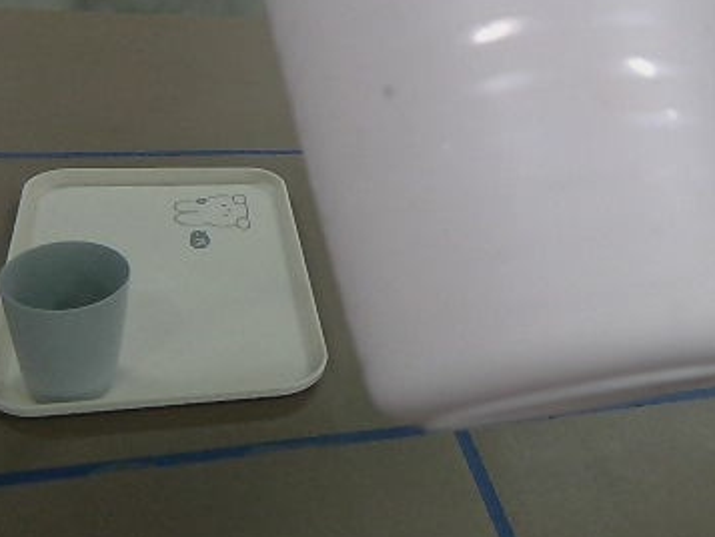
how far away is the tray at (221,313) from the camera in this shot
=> The depth is 70.0 cm.
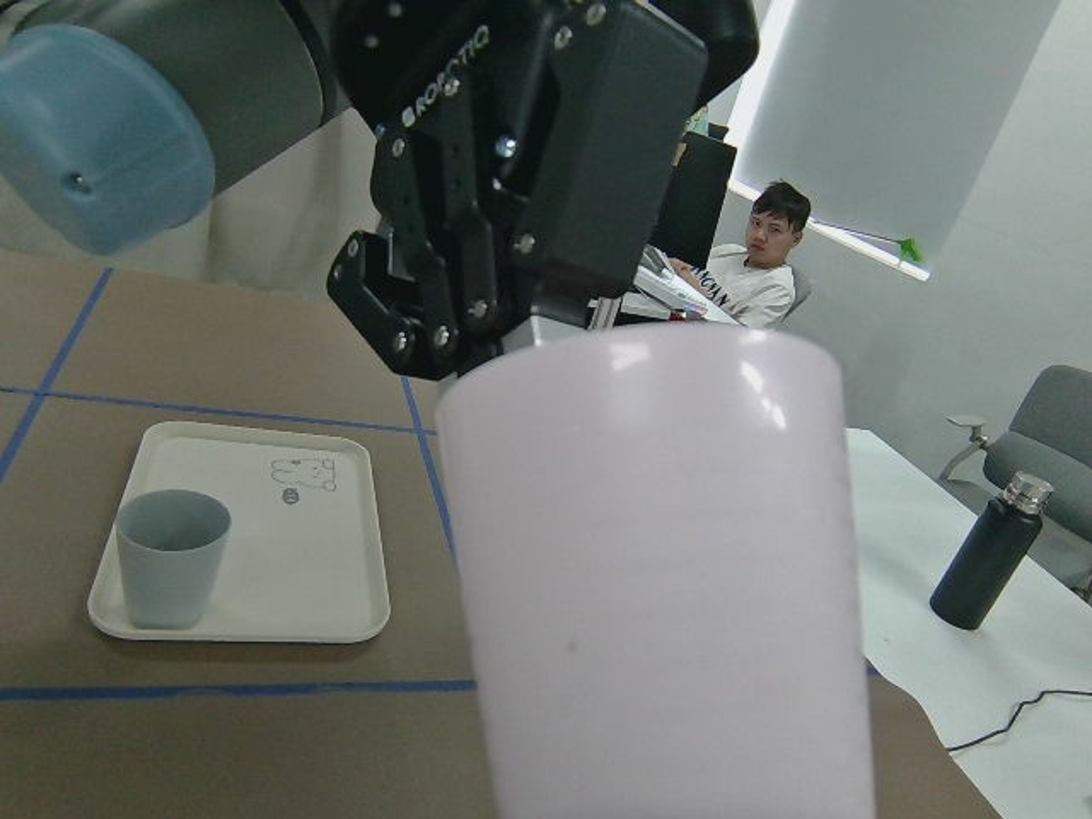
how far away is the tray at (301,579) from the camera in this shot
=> The depth is 67.7 cm.
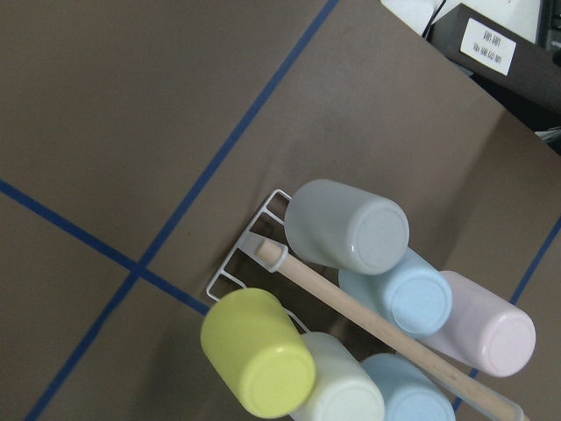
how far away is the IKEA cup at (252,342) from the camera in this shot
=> The depth is 28.7 cm.
